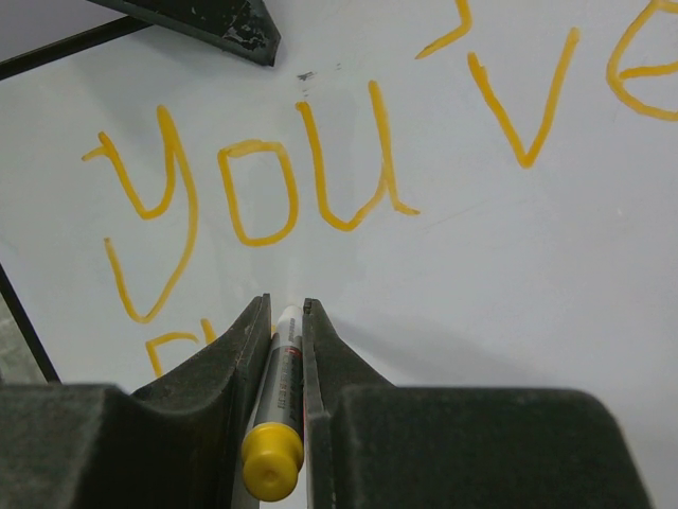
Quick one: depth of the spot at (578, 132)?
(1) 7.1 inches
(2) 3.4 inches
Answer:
(1)
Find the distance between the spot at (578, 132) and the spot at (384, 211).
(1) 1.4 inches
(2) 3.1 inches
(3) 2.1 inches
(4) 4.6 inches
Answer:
(2)
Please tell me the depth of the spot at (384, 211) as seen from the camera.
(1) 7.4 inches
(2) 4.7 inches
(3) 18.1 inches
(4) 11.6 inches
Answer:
(1)
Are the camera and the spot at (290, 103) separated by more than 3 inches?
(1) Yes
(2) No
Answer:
(1)
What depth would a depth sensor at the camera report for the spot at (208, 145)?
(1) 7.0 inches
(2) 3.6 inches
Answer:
(1)
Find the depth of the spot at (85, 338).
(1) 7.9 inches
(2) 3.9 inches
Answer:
(1)
